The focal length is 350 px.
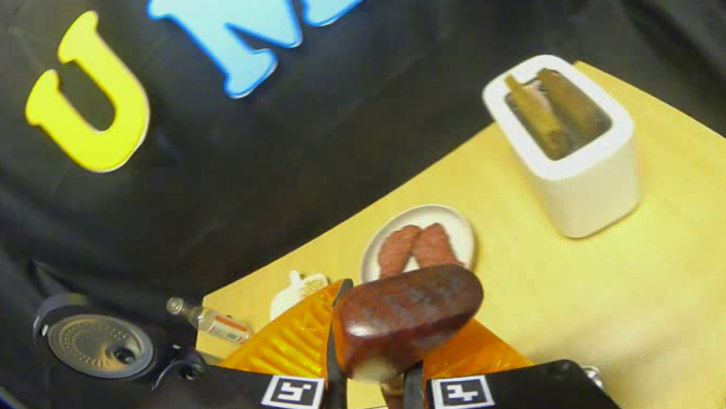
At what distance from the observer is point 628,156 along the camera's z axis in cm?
26.6

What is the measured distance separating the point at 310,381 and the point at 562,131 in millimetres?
349

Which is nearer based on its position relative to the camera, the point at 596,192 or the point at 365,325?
the point at 365,325

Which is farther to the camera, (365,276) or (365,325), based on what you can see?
(365,276)

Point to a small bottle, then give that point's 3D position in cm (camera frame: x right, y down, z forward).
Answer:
(205, 322), at (-31.1, 28.4, 60.5)

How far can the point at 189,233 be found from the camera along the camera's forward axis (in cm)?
75.3

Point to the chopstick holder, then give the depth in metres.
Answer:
[576,160], 0.290 metres

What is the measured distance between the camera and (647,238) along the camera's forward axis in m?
0.31

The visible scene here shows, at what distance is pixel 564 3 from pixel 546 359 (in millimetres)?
801

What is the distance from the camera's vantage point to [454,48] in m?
0.60

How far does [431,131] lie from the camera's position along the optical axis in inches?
27.63

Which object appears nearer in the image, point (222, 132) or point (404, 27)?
point (404, 27)

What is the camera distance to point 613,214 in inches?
13.02

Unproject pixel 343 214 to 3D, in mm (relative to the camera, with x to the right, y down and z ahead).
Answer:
(-44, 26, 789)

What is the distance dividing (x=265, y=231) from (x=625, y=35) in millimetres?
1014

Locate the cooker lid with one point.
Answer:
(100,347)

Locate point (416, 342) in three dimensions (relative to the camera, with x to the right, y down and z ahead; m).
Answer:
(0.013, 0.040, 0.079)

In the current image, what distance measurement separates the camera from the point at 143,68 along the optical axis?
50.8 cm

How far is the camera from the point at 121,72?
485 mm

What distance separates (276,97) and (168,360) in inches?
23.89
